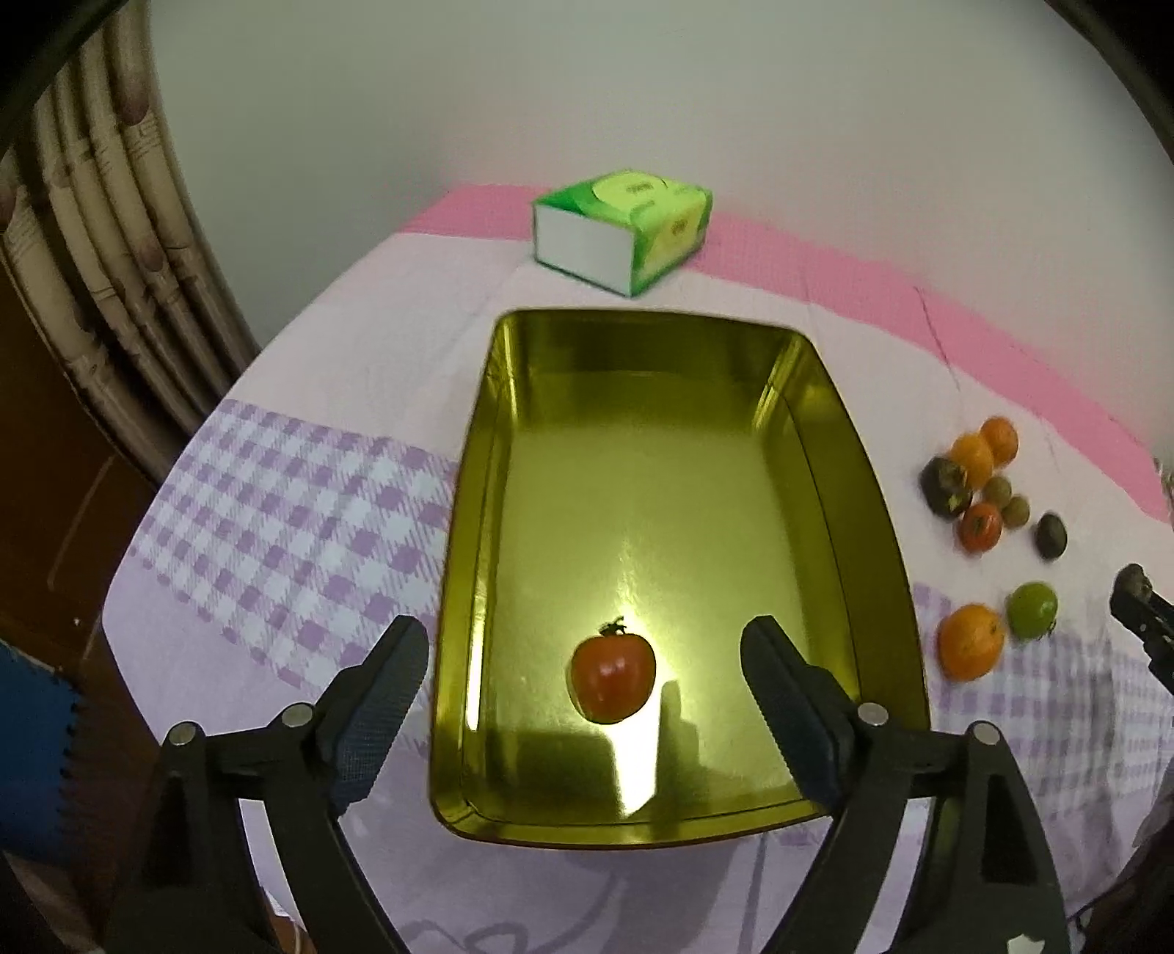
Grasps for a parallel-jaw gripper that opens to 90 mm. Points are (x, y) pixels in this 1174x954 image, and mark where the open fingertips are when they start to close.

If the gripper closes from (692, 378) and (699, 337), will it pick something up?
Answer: Yes

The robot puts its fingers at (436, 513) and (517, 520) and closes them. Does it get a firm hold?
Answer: Yes

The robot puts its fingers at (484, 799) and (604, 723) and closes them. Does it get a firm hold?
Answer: No

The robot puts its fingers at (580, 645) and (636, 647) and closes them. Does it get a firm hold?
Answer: No

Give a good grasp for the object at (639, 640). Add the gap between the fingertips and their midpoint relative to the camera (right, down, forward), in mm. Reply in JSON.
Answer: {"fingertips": [[549, 647], [673, 708]], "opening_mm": 55, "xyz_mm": [10, 70, 167]}

